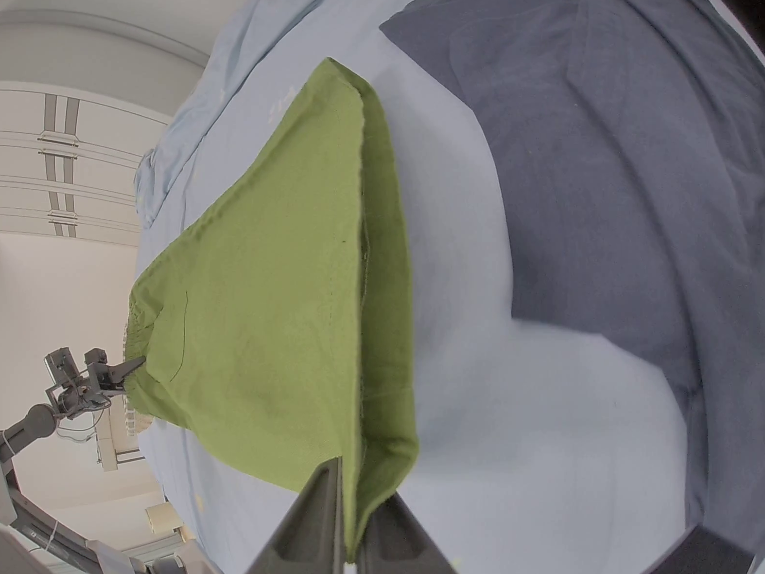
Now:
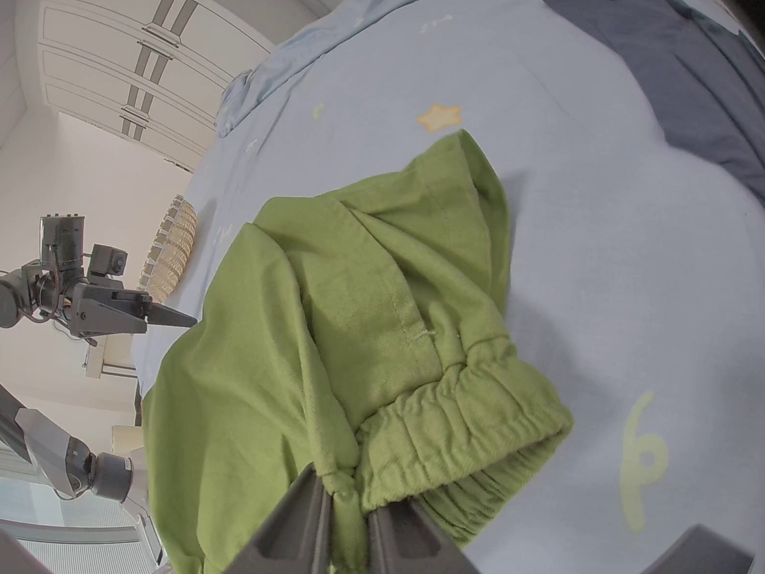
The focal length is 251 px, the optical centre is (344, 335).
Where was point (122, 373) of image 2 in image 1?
[133, 458]
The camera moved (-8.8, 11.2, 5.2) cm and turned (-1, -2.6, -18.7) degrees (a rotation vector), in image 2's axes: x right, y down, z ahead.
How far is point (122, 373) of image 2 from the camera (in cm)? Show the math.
Match in image 1: (133, 458)
Lens distortion: too large to triangulate
Depth ≈ 242.5 cm
